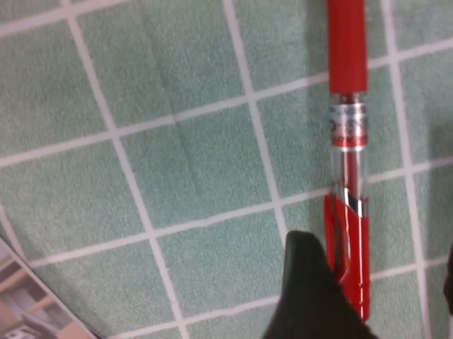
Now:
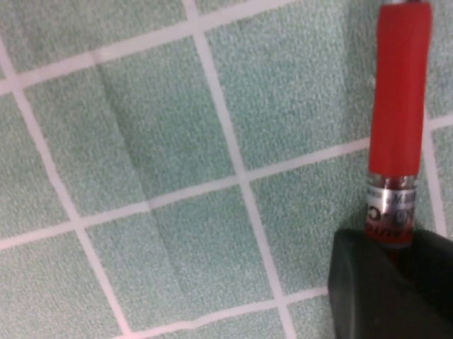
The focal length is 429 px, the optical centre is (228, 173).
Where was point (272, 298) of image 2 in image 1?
[270, 200]
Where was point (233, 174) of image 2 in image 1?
[243, 94]
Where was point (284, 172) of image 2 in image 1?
[284, 93]
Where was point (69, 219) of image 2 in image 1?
[107, 129]
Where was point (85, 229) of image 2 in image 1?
[120, 138]
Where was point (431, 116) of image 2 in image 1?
[398, 50]
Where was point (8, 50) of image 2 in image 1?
out of view
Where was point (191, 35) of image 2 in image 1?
out of view
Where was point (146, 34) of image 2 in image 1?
out of view
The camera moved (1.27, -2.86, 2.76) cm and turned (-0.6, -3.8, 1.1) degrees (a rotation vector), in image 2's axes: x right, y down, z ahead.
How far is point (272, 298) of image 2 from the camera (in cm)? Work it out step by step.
Same point in image 1: (270, 200)
Lens distortion: small
With the camera's turn undone = (270, 200) rotated by (0.6, 3.8, -1.1) degrees = (299, 195)
Shift in y = 195 - 298 = -103 px
Pixels from centre = 195 - 173 = 22 px
Depth = (focal length * move down - pixels from centre * move ahead) / shift = (429 * (-2.86) - 22 * 2.76) / (-103) = (-1226.94 - 60.72) / (-103) = -1287.66 / (-103) = 12.5 cm
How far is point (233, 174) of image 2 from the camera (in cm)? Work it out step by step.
Same point in image 1: (243, 94)
Lens distortion: small
With the camera's turn undone = (243, 94) rotated by (0.6, 3.8, -1.1) degrees = (270, 88)
Shift in y = 88 - 174 = -86 px
Pixels from centre = 88 - 173 = -85 px
Depth = (focal length * move down - pixels from centre * move ahead) / shift = (429 * (-2.86) - (-85) * 2.76) / (-86) = (-1226.94 - (-234.6)) / (-86) = -992.34 / (-86) = 11.5 cm
